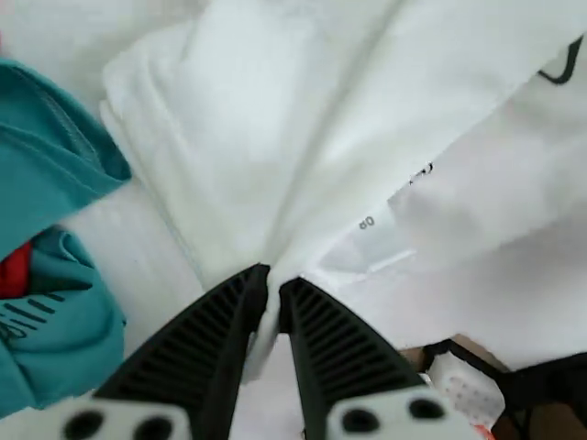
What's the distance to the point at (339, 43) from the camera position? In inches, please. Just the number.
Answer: 6.2
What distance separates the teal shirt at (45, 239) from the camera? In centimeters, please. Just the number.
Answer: 19.6
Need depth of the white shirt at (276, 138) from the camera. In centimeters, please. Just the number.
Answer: 16.6
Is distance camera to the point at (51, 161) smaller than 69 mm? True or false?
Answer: false
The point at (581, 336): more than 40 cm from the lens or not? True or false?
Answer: false
